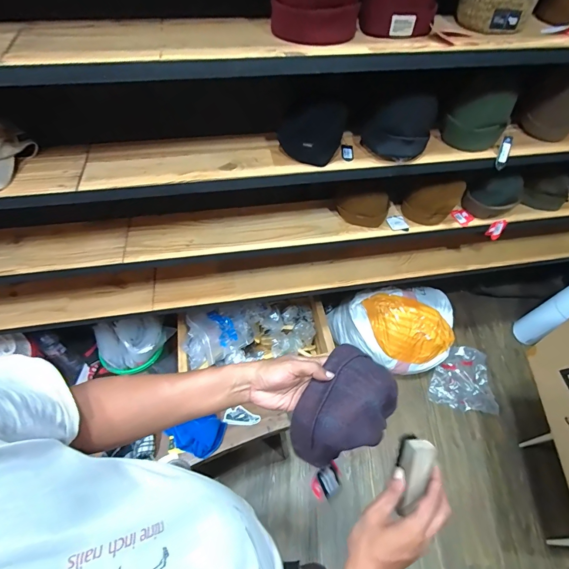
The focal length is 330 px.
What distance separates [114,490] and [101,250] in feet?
2.594

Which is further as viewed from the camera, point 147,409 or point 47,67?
point 47,67

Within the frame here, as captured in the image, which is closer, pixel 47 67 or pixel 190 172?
pixel 47 67

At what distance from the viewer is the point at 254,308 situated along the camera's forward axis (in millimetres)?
1448

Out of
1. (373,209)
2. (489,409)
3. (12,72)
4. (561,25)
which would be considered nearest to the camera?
(12,72)

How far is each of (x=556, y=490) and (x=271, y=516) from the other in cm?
112.9

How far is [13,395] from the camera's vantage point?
0.326 metres

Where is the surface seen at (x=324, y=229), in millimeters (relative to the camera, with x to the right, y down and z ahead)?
(122, -160, 998)

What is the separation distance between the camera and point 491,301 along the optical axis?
5.960 ft

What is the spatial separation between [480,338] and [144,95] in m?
1.745

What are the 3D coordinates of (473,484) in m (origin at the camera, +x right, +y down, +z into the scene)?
(0.806, 0.852, 1.293)

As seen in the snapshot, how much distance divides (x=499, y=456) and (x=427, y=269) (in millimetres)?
948

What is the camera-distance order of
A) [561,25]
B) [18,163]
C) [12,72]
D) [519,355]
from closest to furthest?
[12,72] < [561,25] < [18,163] < [519,355]

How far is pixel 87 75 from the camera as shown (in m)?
0.589

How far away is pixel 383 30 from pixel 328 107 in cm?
15.3

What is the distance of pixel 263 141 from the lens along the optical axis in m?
0.849

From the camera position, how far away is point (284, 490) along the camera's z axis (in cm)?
128.0

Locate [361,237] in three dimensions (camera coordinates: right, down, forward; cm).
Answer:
(22.8, -13.5, 97.4)

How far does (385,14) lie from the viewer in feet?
1.985

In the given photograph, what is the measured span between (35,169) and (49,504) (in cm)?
78.0

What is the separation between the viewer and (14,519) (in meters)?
0.223

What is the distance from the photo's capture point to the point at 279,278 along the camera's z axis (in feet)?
3.784

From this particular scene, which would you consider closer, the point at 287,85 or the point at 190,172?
the point at 287,85
